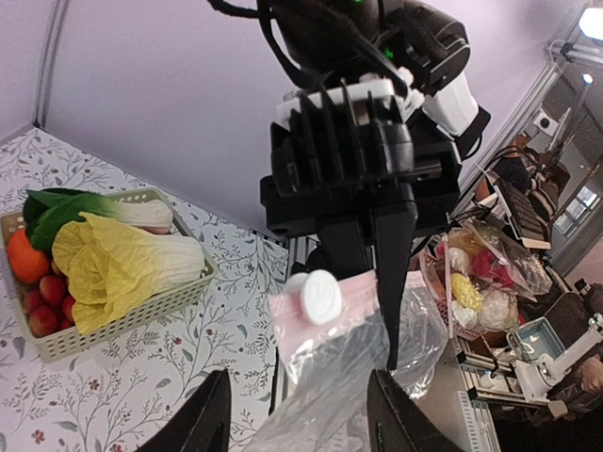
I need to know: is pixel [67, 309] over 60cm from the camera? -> No
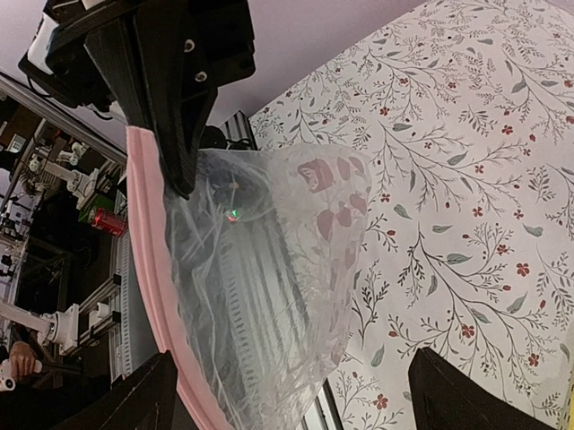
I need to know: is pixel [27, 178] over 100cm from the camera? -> Yes
